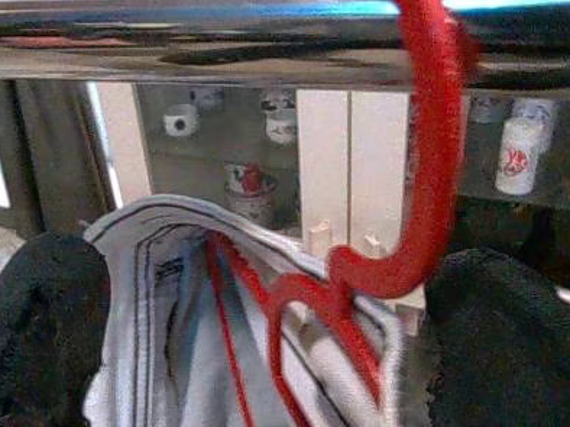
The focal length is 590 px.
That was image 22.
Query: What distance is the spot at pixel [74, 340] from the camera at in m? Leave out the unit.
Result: 0.079
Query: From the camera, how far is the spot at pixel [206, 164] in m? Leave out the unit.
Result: 0.850
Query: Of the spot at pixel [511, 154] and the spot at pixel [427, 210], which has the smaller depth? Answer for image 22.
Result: spot at pixel [427, 210]
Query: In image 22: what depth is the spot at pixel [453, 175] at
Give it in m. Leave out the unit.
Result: 0.067
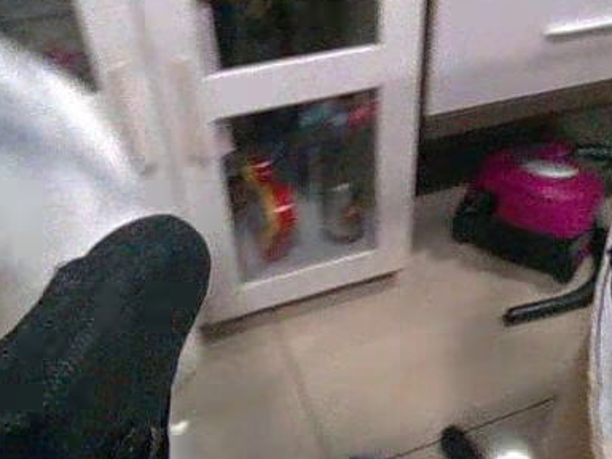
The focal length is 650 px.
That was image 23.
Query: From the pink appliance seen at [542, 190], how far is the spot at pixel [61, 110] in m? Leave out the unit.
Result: 0.919
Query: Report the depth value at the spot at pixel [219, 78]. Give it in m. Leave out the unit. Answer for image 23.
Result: 0.795
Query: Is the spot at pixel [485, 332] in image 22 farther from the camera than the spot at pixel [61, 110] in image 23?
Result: no
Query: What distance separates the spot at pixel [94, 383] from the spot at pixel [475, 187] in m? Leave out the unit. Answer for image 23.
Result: 1.122
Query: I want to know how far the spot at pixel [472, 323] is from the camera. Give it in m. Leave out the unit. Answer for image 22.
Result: 0.087
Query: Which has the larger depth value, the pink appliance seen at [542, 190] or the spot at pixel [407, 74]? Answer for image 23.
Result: pink appliance seen at [542, 190]
